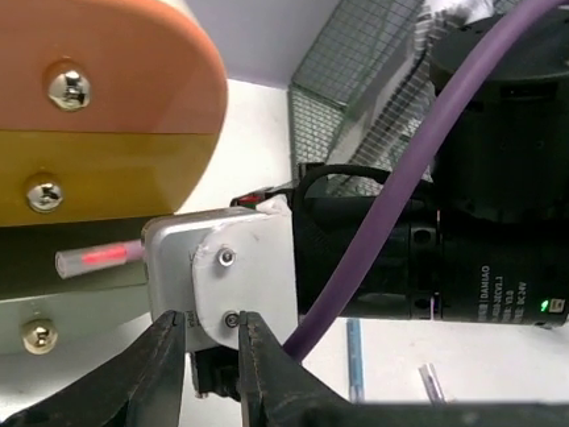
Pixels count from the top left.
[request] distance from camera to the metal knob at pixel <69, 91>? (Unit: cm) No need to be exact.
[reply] 24 centimetres
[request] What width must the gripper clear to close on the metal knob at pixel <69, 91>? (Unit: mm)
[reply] 19 millimetres
